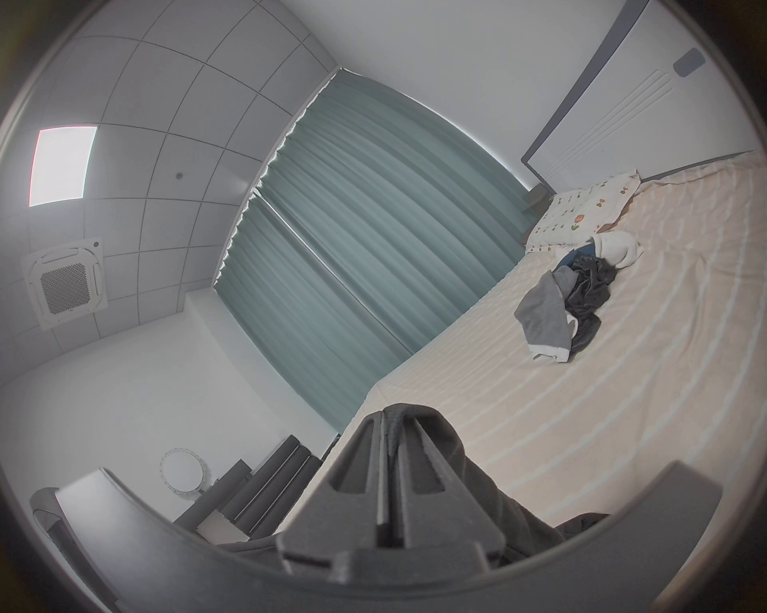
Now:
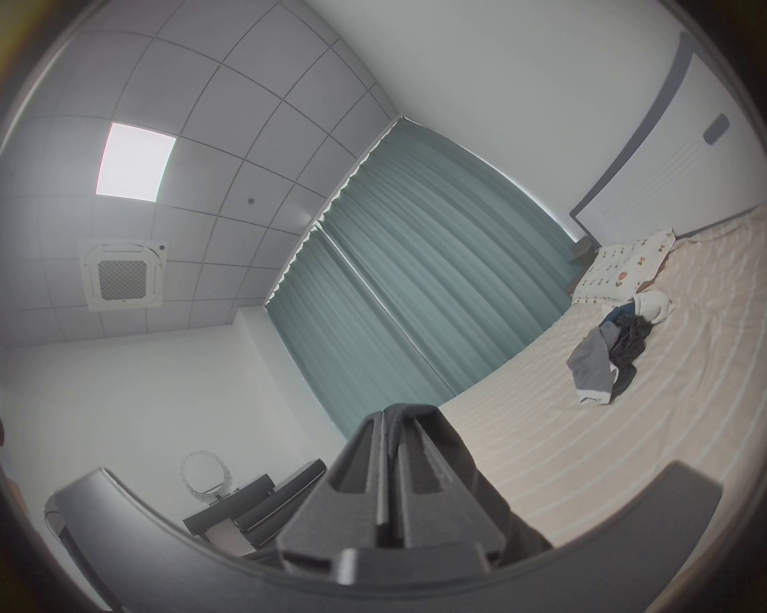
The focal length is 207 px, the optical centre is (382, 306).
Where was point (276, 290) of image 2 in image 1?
[222, 268]
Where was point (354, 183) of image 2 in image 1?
[291, 142]
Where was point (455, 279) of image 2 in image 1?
[402, 235]
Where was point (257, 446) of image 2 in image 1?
[228, 434]
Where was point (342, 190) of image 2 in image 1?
[278, 152]
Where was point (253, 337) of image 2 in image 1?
[205, 322]
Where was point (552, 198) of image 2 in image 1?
[501, 144]
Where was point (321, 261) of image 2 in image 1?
[263, 231]
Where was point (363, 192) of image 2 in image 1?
[301, 151]
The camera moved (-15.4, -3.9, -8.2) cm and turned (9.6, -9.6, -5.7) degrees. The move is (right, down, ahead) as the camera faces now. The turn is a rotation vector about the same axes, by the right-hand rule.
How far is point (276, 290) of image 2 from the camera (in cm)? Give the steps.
Match in image 1: (222, 268)
Lens distortion: too large to triangulate
Depth ≈ 301.0 cm
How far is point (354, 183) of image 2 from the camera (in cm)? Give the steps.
Match in image 1: (291, 142)
Lens distortion: too large to triangulate
Depth ≈ 224.6 cm
